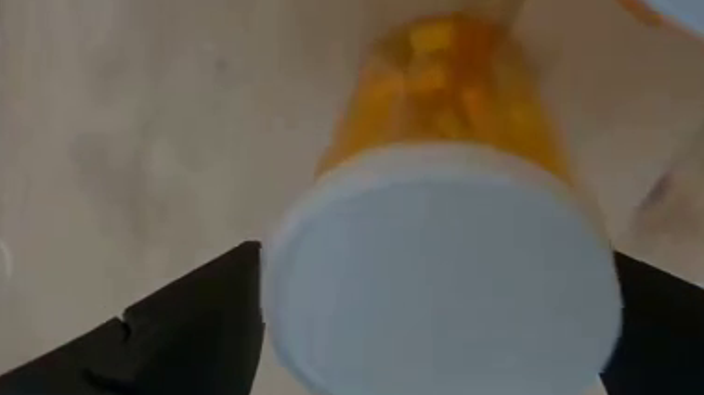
* **the bottle at x=433, y=269 depth value (cm):** 8
* **the surface at x=140, y=4 distance to camera (cm):** 13
* **estimated depth of the surface at x=110, y=63 (cm):** 14
* **range the bottle at x=433, y=269 to the surface at x=140, y=4 (cm):** 9
* **the surface at x=502, y=384 depth value (cm):** 8
